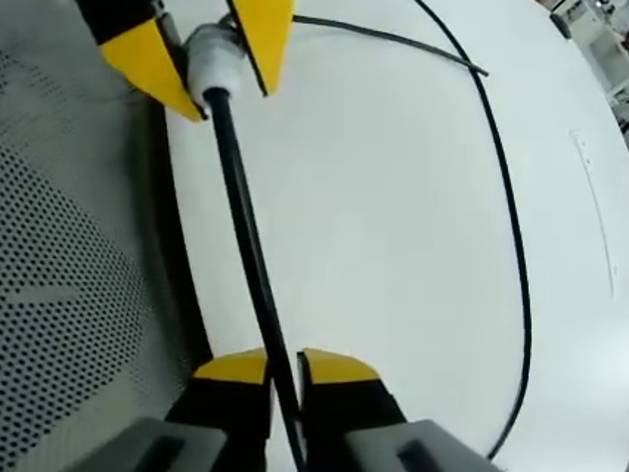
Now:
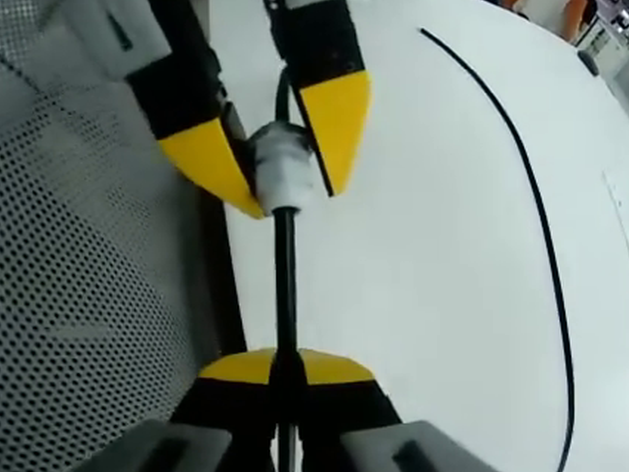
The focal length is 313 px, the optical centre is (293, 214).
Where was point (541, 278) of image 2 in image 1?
[504, 227]
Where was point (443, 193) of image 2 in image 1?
[402, 138]
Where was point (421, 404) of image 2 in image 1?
[384, 353]
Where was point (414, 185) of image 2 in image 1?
[371, 128]
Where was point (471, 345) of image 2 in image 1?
[433, 293]
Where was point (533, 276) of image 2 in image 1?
[496, 225]
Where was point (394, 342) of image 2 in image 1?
[354, 289]
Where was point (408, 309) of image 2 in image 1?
[366, 254]
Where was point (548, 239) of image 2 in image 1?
[512, 190]
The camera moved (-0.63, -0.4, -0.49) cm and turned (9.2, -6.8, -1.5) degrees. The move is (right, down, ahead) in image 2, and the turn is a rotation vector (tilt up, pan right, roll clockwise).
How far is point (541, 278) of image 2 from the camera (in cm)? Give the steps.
In image 1: (504, 227)
Lens distortion: too large to triangulate
Estimated depth ≈ 22.0 cm
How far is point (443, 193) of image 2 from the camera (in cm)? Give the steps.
In image 1: (402, 138)
Lens distortion: too large to triangulate
Estimated depth ≈ 23.4 cm
